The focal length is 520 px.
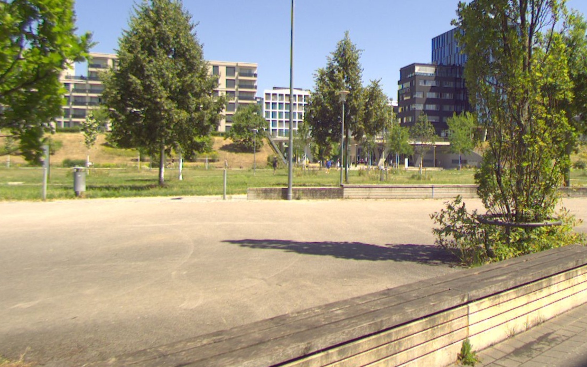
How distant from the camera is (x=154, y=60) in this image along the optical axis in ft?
68.2

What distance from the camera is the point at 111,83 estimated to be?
21474 millimetres

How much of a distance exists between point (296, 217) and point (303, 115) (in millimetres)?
16233

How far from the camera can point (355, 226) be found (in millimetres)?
10997

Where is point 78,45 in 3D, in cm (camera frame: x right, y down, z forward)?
(-114, -71, 292)

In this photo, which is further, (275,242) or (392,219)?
(392,219)

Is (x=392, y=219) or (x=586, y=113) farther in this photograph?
(x=586, y=113)

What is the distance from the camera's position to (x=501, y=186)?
7237 millimetres

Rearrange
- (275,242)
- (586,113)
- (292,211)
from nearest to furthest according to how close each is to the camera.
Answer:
1. (275,242)
2. (292,211)
3. (586,113)

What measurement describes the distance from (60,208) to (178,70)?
30.3ft

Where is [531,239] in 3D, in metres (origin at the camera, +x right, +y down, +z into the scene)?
(3.28, 0.74, 6.95)

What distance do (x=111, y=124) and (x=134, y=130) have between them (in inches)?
36.6

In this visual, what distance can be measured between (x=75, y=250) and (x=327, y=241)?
3987 mm

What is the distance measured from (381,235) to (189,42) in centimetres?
1465

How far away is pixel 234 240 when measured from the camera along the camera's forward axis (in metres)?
9.27

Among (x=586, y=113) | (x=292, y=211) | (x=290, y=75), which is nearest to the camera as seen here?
(x=292, y=211)

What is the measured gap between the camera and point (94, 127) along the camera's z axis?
137ft

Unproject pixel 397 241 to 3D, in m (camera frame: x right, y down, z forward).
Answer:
(1.82, 0.97, 9.04)

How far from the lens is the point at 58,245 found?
30.0ft

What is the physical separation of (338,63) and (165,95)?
10616 mm

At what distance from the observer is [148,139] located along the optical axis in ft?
74.0

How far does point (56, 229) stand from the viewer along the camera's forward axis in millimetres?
10798

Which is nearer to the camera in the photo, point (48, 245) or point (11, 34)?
point (11, 34)
